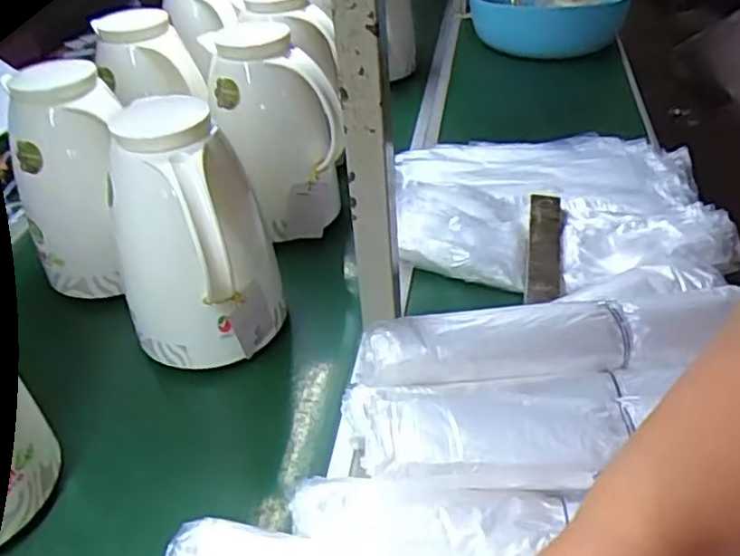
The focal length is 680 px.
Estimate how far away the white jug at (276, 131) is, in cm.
87.0
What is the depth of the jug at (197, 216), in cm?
67.0
